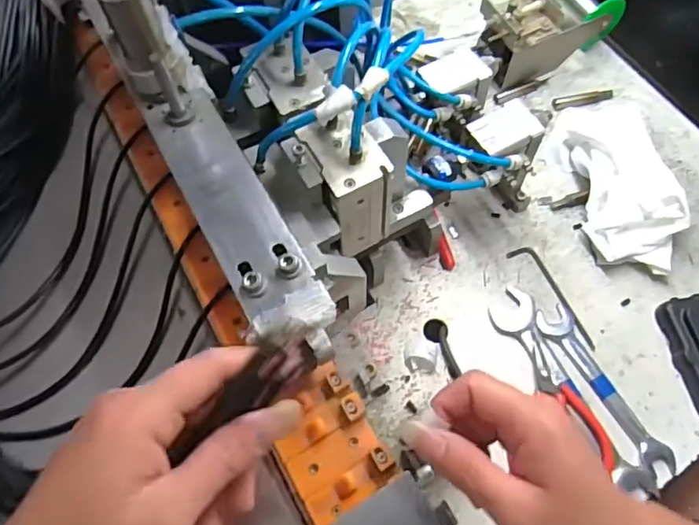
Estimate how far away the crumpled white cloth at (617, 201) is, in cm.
56.1
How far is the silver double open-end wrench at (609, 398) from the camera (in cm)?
48.0
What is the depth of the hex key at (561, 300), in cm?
52.2
